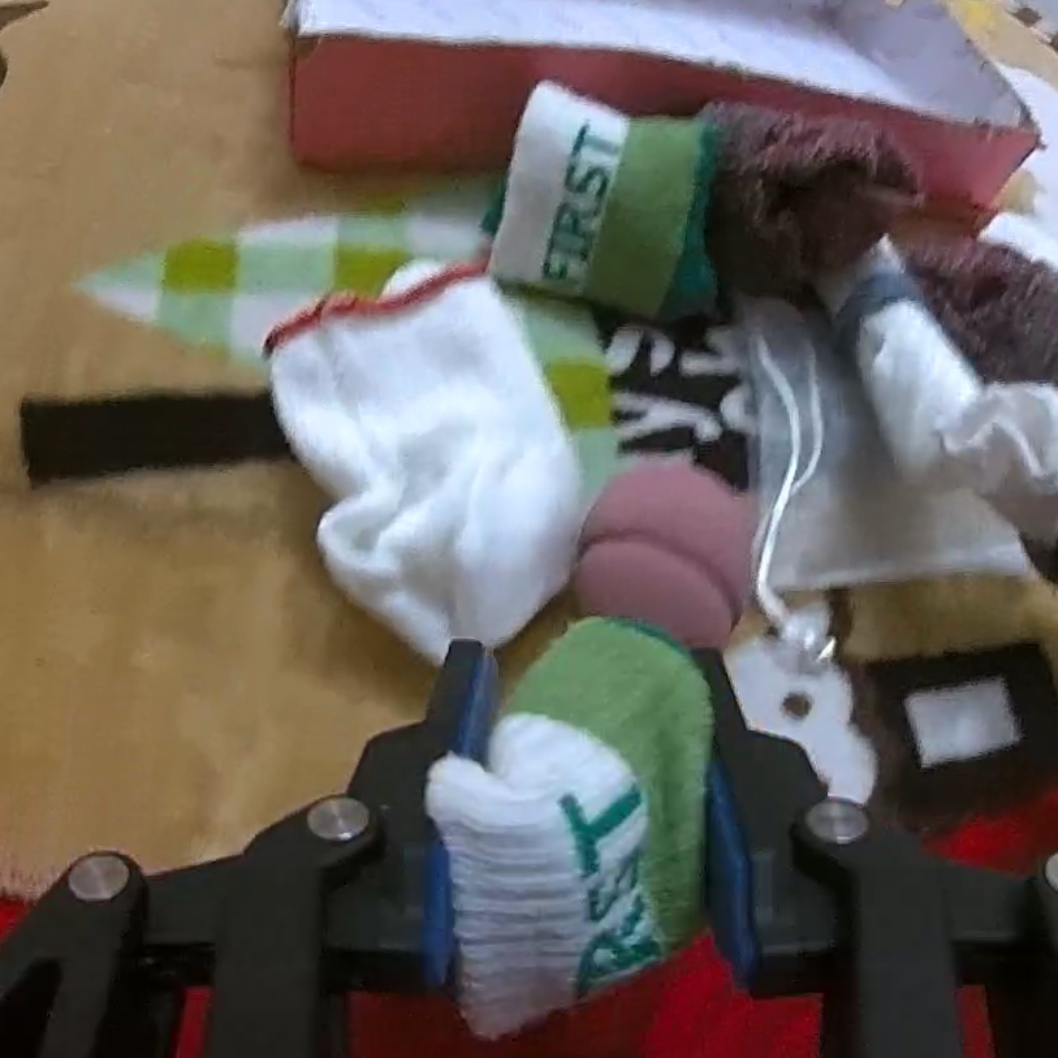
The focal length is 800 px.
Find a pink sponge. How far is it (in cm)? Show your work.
Position in the image: (670, 535)
Edge pixels: (585, 522), (750, 575)
Size in the image = sqrt((750 - 585)**2 + (575 - 522)**2) = 173 px
True size ~ 3.6 cm
Depth = focal length * true size / size in the image = 800 * 3.6 / 173 = 16.6 cm
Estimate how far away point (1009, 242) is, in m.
0.245
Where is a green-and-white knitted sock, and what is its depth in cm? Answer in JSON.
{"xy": [577, 834], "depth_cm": 7.7}
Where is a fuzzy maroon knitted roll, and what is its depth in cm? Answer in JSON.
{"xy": [807, 188], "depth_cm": 18.8}
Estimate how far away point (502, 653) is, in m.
0.169
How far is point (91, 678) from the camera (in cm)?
14.1
